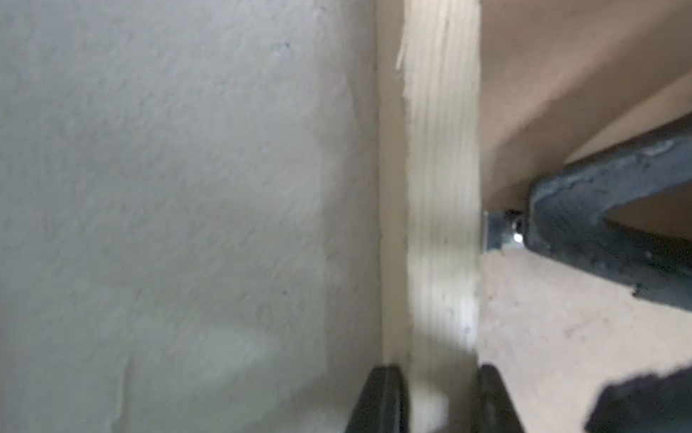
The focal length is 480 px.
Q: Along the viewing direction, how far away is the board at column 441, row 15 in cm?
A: 7.2
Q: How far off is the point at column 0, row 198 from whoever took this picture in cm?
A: 9.2
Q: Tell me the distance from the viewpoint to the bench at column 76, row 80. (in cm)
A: 8.8
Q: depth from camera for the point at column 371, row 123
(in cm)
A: 9.7
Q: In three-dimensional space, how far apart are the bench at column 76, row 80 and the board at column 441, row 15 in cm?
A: 6.3
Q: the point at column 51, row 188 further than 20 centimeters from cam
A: No.
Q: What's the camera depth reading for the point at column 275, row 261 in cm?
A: 10.2
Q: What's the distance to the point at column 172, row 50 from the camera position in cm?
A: 8.8
